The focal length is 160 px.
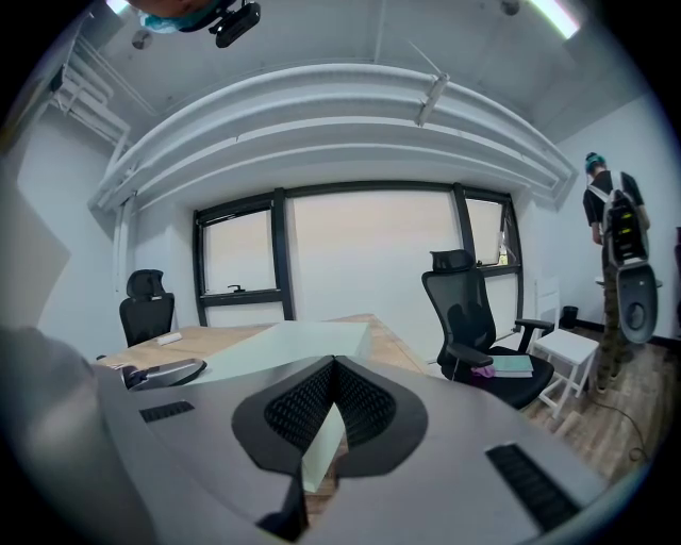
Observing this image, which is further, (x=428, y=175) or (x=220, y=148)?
(x=428, y=175)

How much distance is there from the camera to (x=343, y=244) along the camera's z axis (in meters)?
1.31

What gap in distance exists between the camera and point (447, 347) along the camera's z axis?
62.2cm

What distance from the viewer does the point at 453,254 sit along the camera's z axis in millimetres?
959

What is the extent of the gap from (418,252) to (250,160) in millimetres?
1564

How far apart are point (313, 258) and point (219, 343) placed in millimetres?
896

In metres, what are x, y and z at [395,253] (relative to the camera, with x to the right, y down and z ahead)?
(0.489, -0.180, 1.302)

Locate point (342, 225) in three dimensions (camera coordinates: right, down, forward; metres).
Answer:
(0.041, -0.418, 1.307)

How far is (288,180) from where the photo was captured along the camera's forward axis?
3.776 ft

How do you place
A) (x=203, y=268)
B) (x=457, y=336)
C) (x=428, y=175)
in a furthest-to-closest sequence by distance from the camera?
1. (x=203, y=268)
2. (x=428, y=175)
3. (x=457, y=336)

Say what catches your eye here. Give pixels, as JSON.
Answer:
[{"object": "person", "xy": [600, 209]}]

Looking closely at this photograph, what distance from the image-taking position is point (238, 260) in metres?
1.30

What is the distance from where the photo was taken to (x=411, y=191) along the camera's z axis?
1302 mm

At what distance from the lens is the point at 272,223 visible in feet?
4.12

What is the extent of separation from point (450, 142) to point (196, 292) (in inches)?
103.57

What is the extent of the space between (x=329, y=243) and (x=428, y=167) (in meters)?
1.03

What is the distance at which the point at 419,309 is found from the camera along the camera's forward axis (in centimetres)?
130.0

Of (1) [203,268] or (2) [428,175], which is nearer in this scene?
(2) [428,175]
